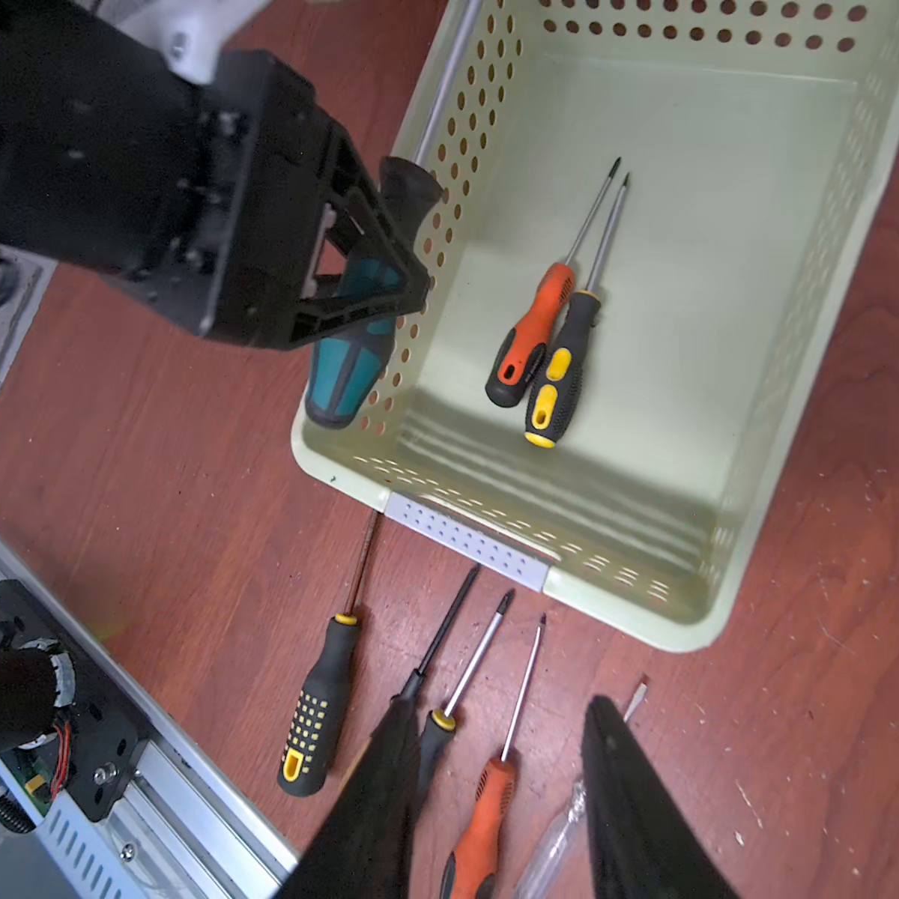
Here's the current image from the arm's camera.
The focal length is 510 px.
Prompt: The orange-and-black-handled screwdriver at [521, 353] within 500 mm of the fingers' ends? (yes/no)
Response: Yes

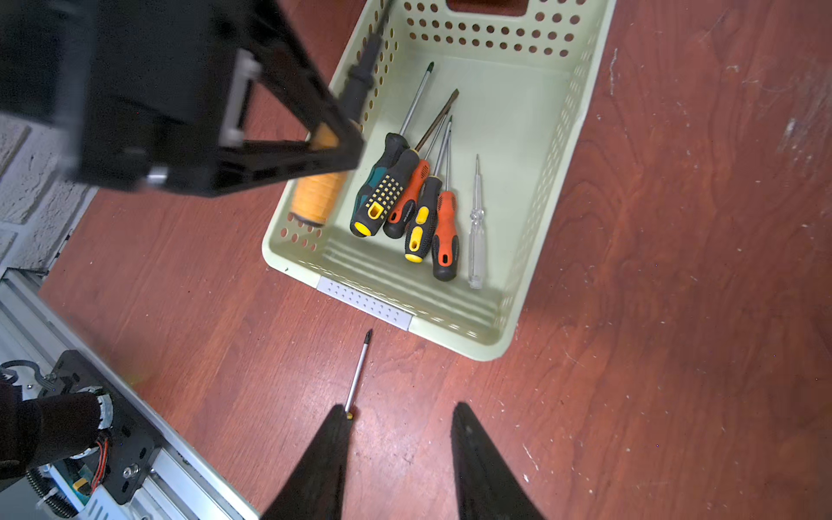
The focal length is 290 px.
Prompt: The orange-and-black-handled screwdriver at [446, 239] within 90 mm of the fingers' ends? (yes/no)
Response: No

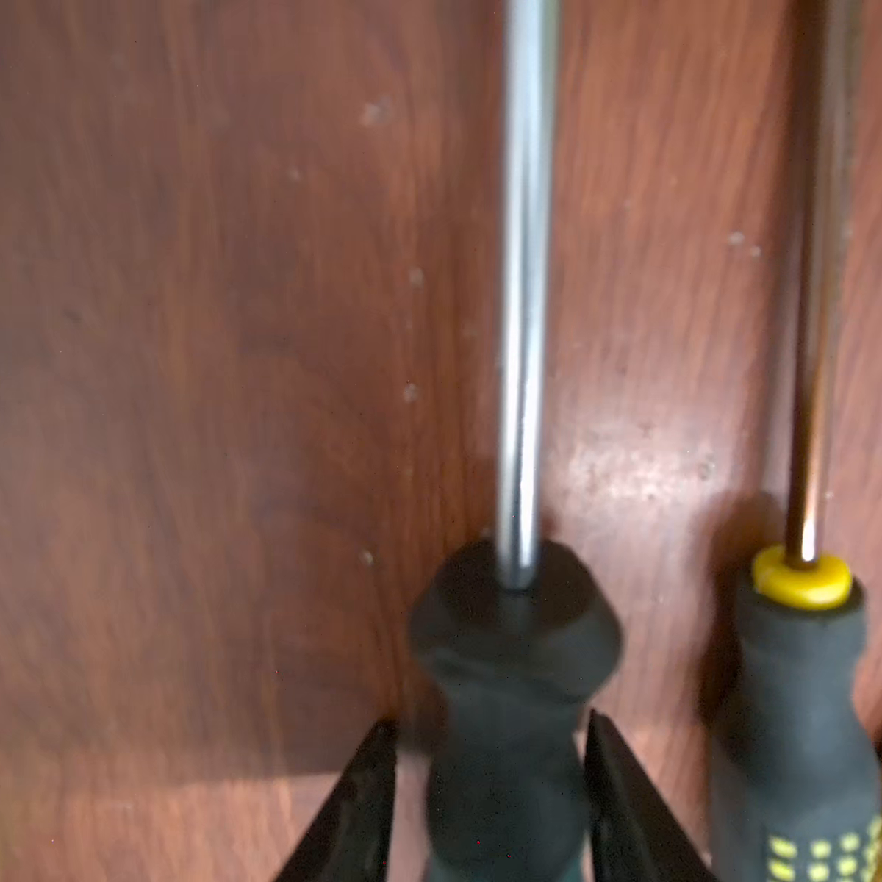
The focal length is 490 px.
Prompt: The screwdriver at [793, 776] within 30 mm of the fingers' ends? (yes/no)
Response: No

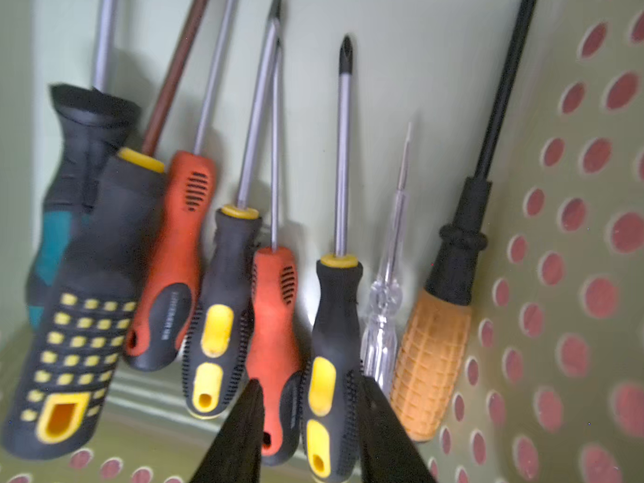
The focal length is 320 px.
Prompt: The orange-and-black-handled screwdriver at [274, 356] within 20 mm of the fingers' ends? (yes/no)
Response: No

